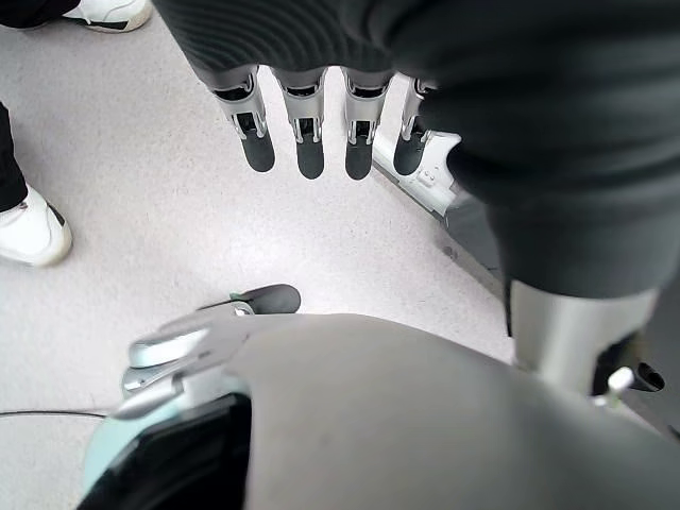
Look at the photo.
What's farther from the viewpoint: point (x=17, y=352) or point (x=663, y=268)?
Point (x=17, y=352), it's more distant.
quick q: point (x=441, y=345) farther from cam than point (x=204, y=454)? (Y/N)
Y
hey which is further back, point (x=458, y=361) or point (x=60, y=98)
That's point (x=60, y=98).
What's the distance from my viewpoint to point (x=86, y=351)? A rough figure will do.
It's about 0.54 m away.
